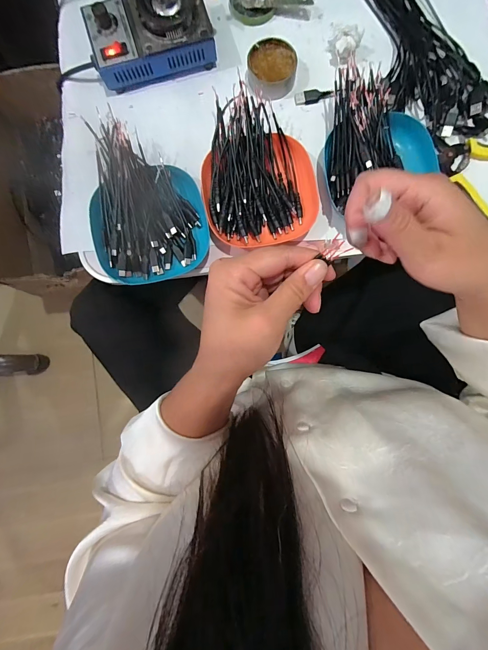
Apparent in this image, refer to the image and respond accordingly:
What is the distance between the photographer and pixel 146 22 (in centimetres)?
36.3

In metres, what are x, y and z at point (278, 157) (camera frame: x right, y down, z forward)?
(0.044, -0.213, 0.379)

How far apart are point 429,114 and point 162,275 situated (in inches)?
16.12

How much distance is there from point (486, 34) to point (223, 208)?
0.438 m

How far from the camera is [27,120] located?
719 millimetres

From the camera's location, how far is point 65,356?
3.213ft

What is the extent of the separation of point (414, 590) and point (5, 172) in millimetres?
952

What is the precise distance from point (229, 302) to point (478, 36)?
1.750ft

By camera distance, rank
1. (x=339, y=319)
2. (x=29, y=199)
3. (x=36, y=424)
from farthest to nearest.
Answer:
1. (x=36, y=424)
2. (x=29, y=199)
3. (x=339, y=319)

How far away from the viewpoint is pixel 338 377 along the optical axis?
1.142ft

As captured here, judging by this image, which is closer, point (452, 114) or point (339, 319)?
point (452, 114)

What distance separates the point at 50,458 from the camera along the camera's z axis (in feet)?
3.111

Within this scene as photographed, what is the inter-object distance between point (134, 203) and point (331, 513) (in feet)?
1.225

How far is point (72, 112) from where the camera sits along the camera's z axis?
16.47 inches

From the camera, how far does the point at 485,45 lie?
387 millimetres

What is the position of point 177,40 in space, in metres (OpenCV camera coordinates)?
(-0.081, -0.349, 0.366)

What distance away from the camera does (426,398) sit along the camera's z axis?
27.8 centimetres

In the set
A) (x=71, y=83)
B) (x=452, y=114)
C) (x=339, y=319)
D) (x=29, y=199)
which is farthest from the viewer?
(x=29, y=199)

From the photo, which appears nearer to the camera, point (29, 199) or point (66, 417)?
point (29, 199)

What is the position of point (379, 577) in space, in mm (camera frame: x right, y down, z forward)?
(75, 139, 175)

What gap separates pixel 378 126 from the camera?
14.06 inches

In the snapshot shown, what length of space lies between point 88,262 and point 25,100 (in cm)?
59.5

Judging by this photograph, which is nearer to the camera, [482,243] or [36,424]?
[482,243]
